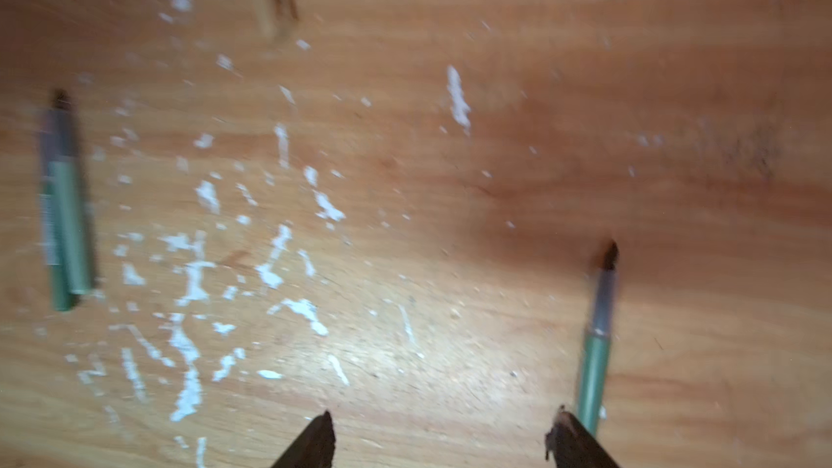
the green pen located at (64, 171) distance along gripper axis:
14.3cm
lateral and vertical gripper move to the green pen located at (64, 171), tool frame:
24.6cm left, 3.3cm up
